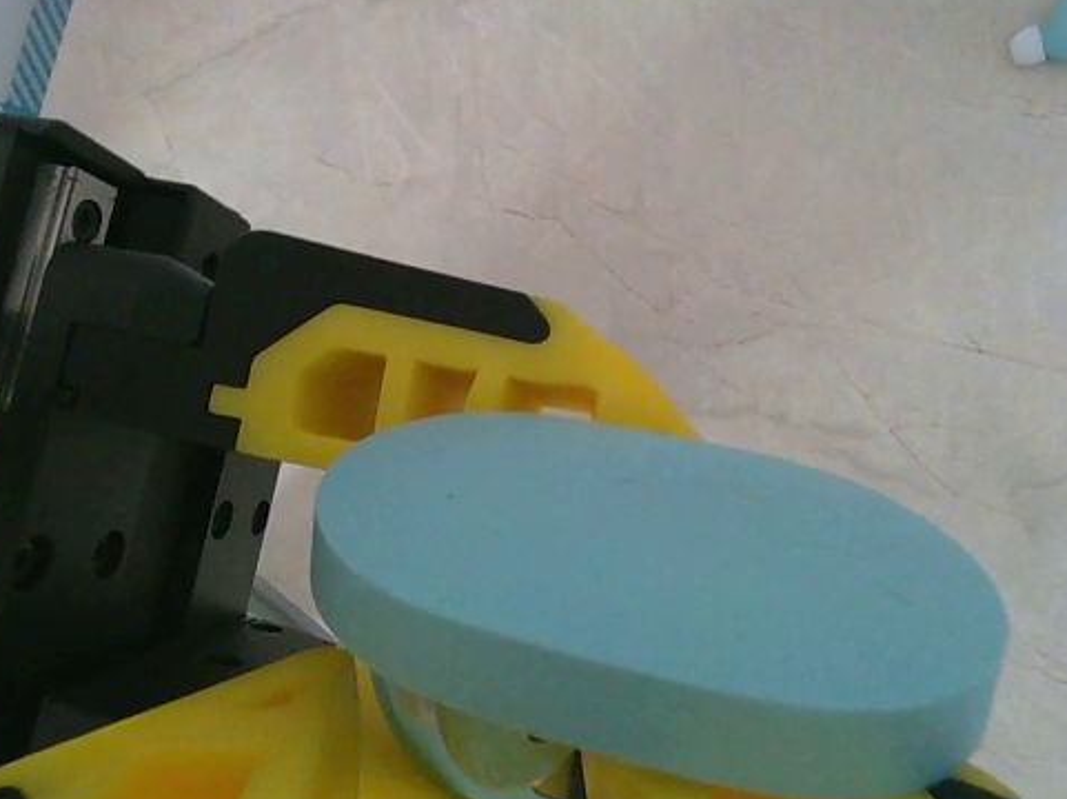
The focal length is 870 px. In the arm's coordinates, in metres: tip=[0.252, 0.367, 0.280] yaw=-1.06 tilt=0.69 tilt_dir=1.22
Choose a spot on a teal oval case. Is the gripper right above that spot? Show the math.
Teal oval case: at (688, 607)
Where the gripper would land: (474, 689)
Gap right in the picture ≈ 0.028 m
Gap up in the picture ≈ 0.014 m
Picture right, in the arm's axes = (cos(yaw), sin(yaw)) = (cos(-1.06), sin(-1.06)) = (0.489, -0.872)
Picture up, in the arm's axes = (-sin(yaw), cos(yaw)) = (0.872, 0.489)
Move = gap right * picture right + gap up * picture up = 0.028 * (0.489, -0.872) + 0.014 * (0.872, 0.489) = (0.026, -0.018) m
Goal = tip + move = (0.252, 0.367) + (0.026, -0.018) = (0.278, 0.349) m
Distance to move = sqrt(0.026^2 + (-0.018)^2) = 0.032 m
Lined up (within 0.02 m)? 0.032 >= 0.02, so no
